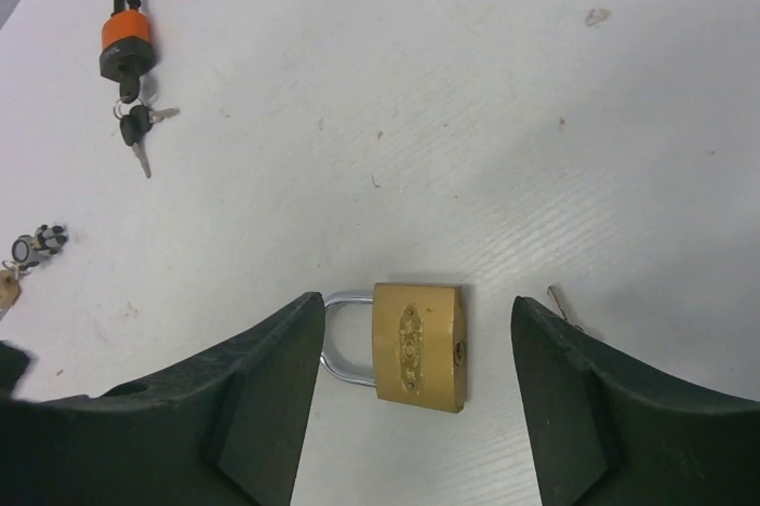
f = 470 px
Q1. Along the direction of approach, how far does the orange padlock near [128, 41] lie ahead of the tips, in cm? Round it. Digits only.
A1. 27

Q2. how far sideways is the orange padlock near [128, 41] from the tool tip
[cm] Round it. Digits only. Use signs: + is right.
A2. -23

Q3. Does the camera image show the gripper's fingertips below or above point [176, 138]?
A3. below

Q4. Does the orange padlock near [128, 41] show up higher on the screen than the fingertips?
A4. yes

